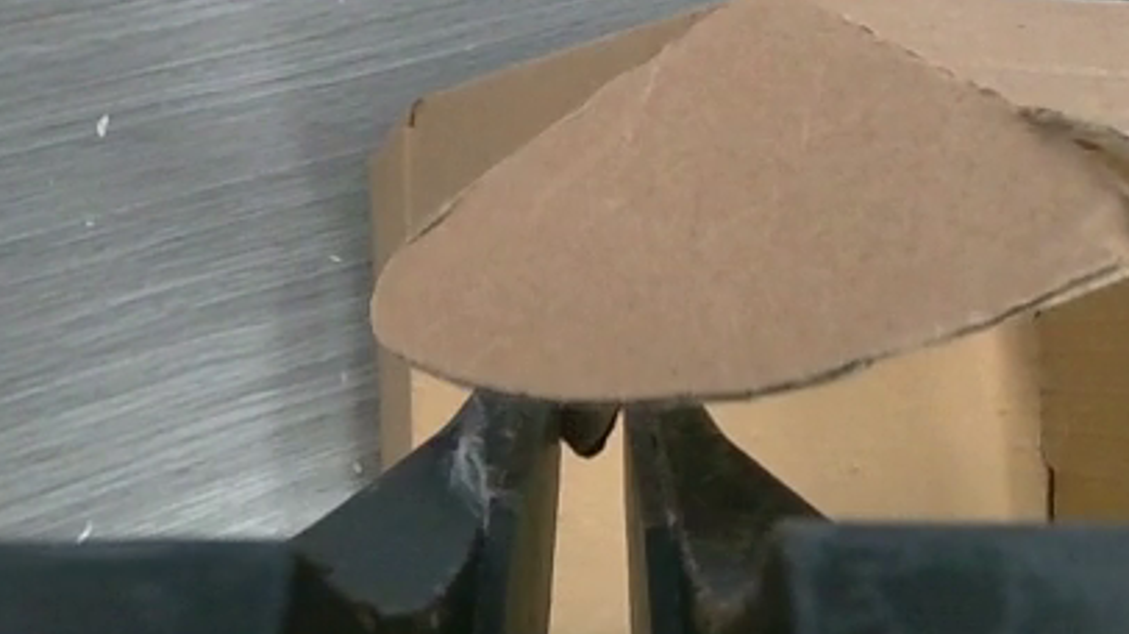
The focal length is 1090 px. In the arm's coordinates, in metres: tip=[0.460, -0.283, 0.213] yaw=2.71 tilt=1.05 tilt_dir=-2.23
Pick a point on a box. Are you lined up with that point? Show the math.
Box: at (882, 223)
Going straight down, the gripper lands at: (580, 352)
Offset right in the image ≈ -0.006 m (measured in the arm's xy plane; from this camera angle, the point appears right of the landing spot)
Offset up in the image ≈ 0.007 m
Image right, in the arm's axes = (cos(yaw), sin(yaw)) = (cos(2.71), sin(2.71)) = (-0.908, 0.418)
Image up, in the arm's axes = (-sin(yaw), cos(yaw)) = (-0.418, -0.908)
Move = offset right × image right + offset up × image up = -0.006 × (-0.908, 0.418) + 0.007 × (-0.418, -0.908) = (0.003, -0.009) m
Target = tip + move = (0.460, -0.283) + (0.003, -0.009) = (0.463, -0.292) m
Length of the move = √(0.003² + (-0.009)²) = 0.009 m
Lined up (within 0.02 m)? 0.009 < 0.02, so yes
